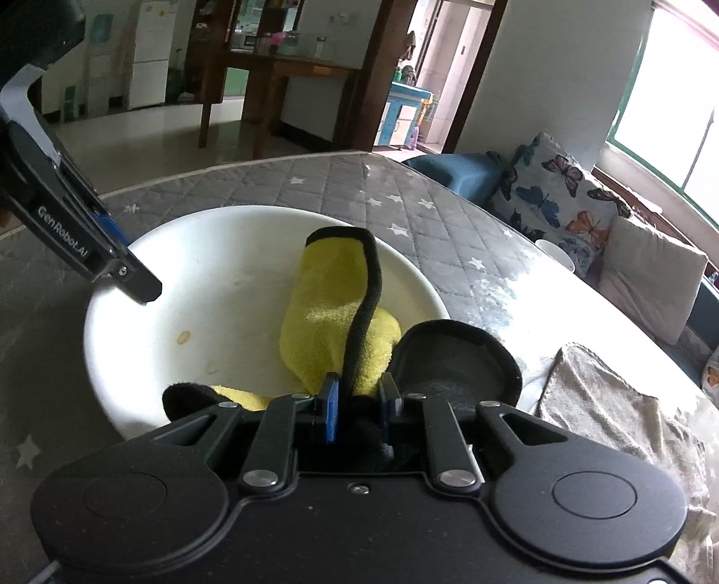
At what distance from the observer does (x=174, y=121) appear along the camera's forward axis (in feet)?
8.424

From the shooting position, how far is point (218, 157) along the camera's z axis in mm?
2048

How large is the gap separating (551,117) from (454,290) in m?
1.709

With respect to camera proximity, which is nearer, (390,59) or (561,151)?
(561,151)

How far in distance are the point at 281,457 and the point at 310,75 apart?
2.166 meters

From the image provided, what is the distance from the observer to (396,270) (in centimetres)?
22.6

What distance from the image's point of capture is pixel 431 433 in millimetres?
72

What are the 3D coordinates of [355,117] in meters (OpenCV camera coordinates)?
(-0.041, -1.296, 2.149)

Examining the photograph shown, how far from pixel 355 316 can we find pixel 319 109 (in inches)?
102.15

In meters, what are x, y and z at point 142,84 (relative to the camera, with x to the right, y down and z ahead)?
(-2.453, -2.416, 2.598)

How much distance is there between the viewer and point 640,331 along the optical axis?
392 millimetres

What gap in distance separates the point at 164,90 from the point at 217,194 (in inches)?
158.74

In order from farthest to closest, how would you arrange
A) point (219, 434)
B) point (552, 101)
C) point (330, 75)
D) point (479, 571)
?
point (330, 75) > point (552, 101) > point (219, 434) > point (479, 571)

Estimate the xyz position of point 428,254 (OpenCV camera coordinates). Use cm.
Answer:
(7.5, -4.9, 36.5)

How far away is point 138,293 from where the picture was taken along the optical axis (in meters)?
0.168

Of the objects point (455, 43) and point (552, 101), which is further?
point (455, 43)

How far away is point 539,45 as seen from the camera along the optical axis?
1233 mm

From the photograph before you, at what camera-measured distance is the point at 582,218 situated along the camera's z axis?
1.277 metres

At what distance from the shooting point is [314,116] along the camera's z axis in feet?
7.665

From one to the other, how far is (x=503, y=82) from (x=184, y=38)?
12.493 feet

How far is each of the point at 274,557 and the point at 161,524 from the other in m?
0.020

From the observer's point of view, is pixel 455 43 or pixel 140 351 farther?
pixel 455 43

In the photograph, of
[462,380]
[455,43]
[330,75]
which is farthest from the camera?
[455,43]
